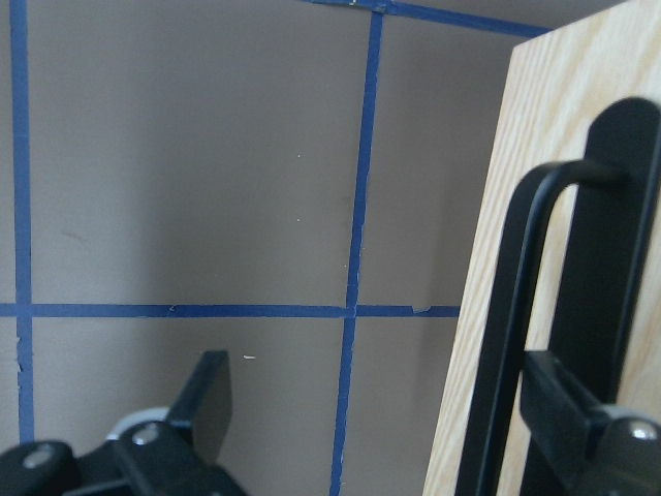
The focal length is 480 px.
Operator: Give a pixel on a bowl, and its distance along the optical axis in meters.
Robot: Not visible.
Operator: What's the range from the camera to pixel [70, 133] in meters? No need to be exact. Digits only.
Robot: 0.33
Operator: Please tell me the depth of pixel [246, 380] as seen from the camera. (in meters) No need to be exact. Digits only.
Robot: 0.39
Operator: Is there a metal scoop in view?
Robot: Nope.
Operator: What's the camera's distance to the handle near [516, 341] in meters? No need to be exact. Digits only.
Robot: 0.14
